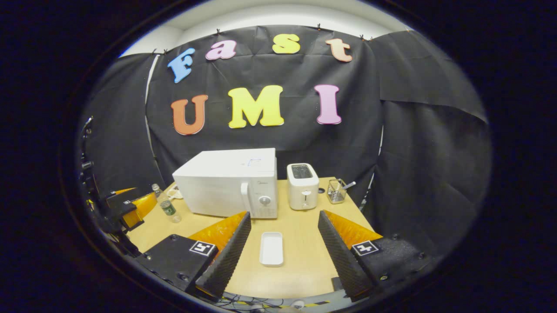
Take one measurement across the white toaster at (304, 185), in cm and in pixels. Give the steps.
Physical span ≈ 13.1 cm
Edges: (288, 187), (318, 185)
Span in the image = sqrt((318 - 288)^2 + (187 - 185)^2) = 30 px
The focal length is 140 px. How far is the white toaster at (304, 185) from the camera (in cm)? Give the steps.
Depth = focal length * physical span / span in the image = 140 * 13.1 / 30 = 61.1 cm
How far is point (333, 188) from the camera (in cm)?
63.4
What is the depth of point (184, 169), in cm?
48.9
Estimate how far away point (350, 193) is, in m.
1.103
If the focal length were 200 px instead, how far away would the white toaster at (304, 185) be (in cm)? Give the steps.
Depth = focal length * physical span / span in the image = 200 * 13.1 / 30 = 87.3 cm
